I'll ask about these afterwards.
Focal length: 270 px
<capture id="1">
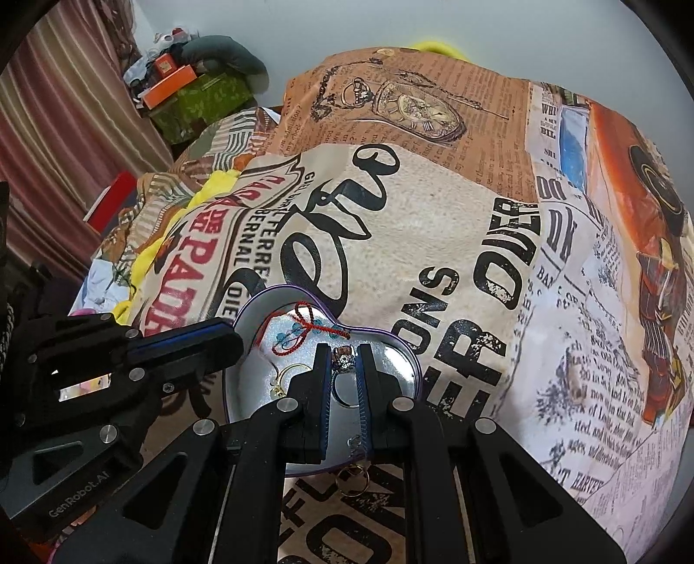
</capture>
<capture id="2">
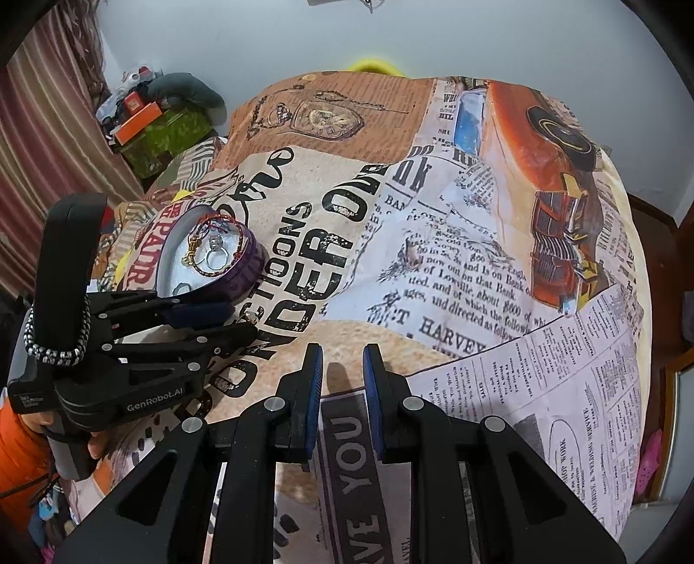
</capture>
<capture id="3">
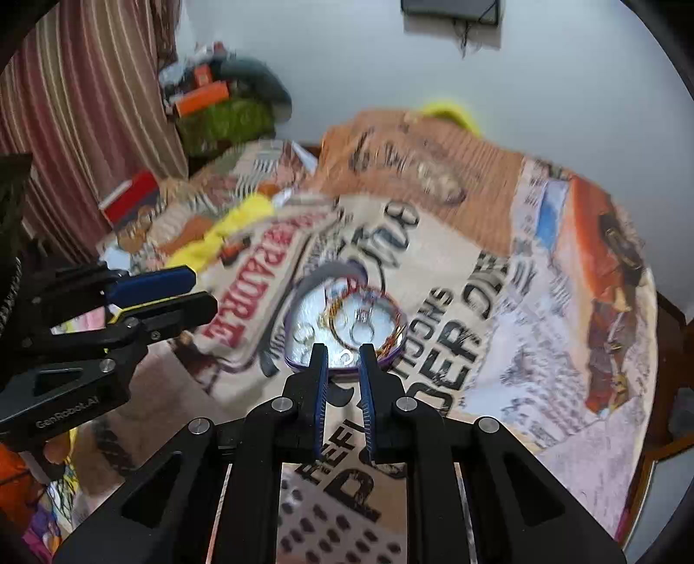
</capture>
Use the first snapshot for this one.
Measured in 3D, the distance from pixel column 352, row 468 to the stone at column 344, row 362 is 63 millimeters.
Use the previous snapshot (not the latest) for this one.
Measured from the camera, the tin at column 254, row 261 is 215 millimeters away.
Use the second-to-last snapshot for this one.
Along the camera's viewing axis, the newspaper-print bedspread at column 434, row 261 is 180 millimeters out.
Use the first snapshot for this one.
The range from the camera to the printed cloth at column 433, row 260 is 155 millimeters.
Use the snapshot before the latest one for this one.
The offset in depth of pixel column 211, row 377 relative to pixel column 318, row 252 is -60 millimeters.
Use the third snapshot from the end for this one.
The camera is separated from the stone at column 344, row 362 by 130 millimeters.
